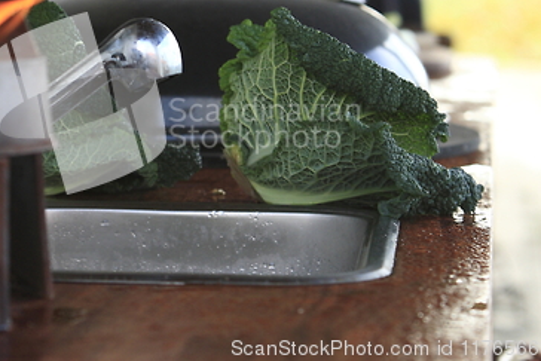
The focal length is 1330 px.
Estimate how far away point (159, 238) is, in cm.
98.5
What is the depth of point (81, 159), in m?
1.012
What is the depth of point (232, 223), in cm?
98.3
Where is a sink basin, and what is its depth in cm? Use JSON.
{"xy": [168, 244], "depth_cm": 98.3}
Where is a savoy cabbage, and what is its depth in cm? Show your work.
Pixel: (333, 127)
Endpoints: (223, 67), (476, 204)
Size in pixels = sqrt((476 - 223)^2 + (204 - 67)^2) = 288 px
True size: about 20.8 cm
Depth = focal length * true size / size in pixels = 1330 * 20.8 / 288 = 96.1 cm
